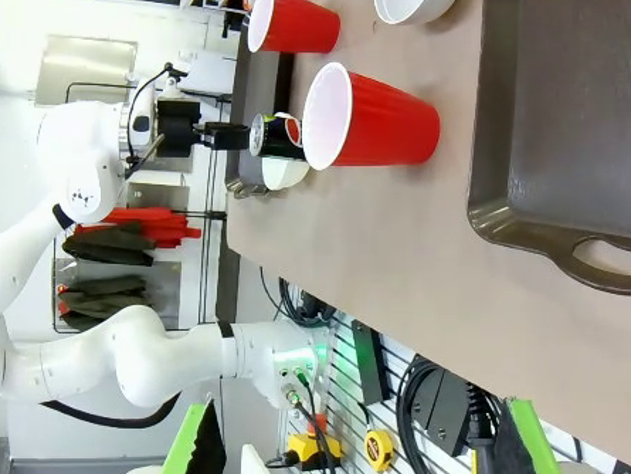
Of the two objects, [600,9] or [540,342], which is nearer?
[600,9]

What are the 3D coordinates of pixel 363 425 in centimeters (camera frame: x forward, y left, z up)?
(84.9, -8.1, -32.5)

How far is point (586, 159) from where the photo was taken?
0.314 meters

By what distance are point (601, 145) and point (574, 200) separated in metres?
0.044

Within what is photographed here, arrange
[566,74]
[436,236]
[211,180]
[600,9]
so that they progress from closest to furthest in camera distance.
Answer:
[600,9], [566,74], [436,236], [211,180]

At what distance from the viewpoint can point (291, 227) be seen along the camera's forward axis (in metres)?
0.797

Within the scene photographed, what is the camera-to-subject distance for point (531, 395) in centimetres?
34.9

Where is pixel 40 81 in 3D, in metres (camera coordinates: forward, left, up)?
(3.401, 2.083, 1.186)

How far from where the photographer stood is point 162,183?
4049 millimetres

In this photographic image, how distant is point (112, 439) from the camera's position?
421.8 cm

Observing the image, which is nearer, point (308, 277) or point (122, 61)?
point (308, 277)

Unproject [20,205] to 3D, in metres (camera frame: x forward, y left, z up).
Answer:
(3.511, 2.264, 0.269)

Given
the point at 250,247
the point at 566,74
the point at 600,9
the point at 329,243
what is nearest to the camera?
the point at 600,9

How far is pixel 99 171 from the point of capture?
68.5 centimetres

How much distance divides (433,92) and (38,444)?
4779mm

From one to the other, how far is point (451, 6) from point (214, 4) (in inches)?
122.63

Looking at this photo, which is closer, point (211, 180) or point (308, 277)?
point (308, 277)

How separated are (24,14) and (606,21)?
13.486ft

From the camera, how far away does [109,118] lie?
0.681m

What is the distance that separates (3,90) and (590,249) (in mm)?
4072

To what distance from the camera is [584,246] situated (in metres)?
0.310

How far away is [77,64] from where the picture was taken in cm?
349.6

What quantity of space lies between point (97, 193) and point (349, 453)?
0.620 metres
